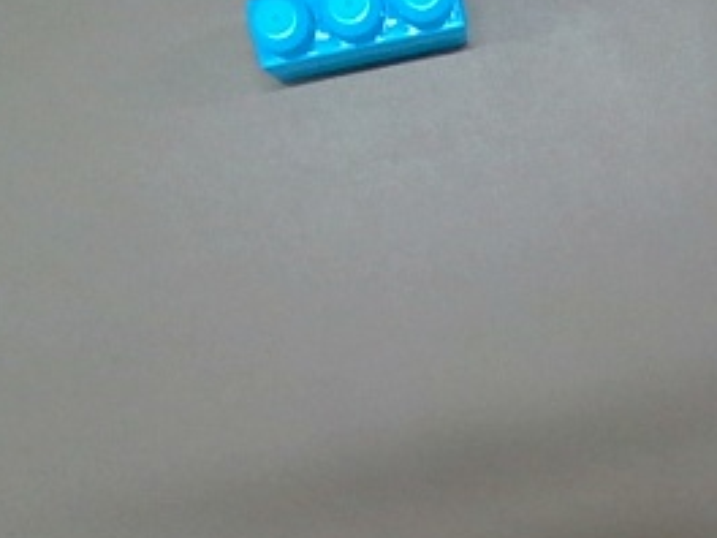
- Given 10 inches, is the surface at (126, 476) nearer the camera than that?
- No
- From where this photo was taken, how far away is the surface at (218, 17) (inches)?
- Around 21.3 inches
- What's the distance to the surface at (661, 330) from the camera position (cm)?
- Around 51.8 centimetres
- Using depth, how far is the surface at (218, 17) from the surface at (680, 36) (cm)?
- Around 22.3 centimetres
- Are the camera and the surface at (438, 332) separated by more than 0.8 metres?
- No
